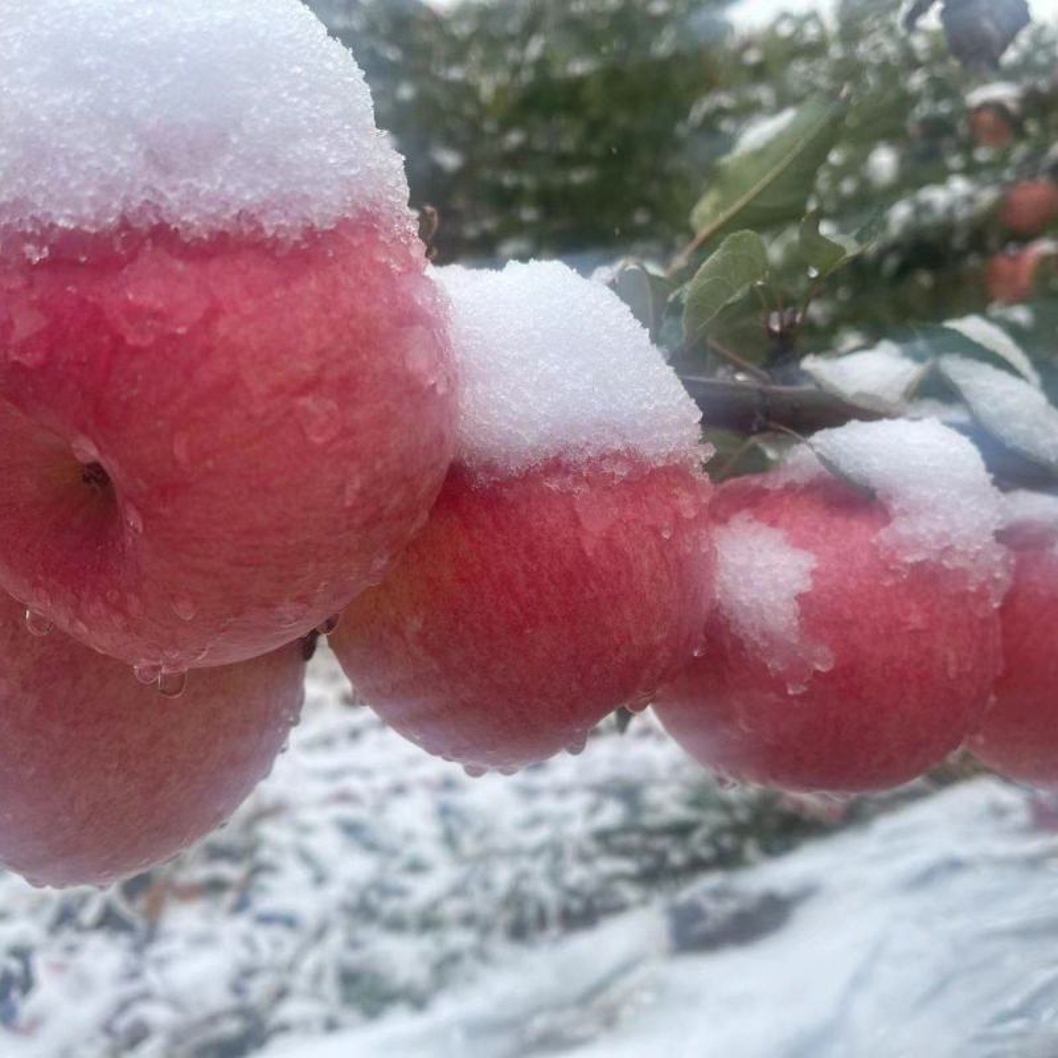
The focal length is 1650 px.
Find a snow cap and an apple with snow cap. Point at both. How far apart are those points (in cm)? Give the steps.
Snow cap: pixel (558, 373), depth ≈ 34.6 cm
Apple with snow cap: pixel (541, 533), depth ≈ 34.0 cm
Difference across the image ≈ 3.4 cm
Depth difference = 34.6 − 34.0 = 0.6 cm
Straight-line distance = √(difference across the image² + depth difference²) = √(3.4² + 0.6²) = 3.5 cm
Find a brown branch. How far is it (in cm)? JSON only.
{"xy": [771, 406], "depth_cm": 42.8}
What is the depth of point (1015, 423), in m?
0.44
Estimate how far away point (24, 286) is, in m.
0.28
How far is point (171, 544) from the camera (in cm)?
29.1
